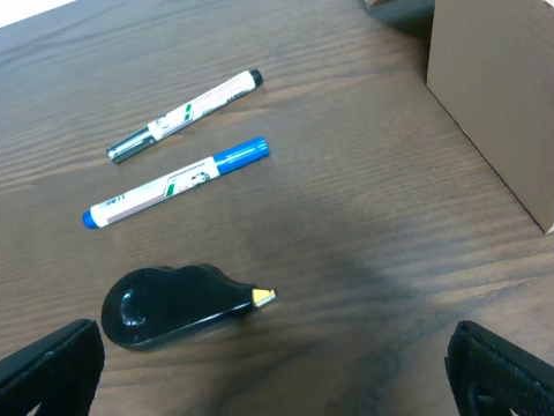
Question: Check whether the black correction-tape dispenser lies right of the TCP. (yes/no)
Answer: no

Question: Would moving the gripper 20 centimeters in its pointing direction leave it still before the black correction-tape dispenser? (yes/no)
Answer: no

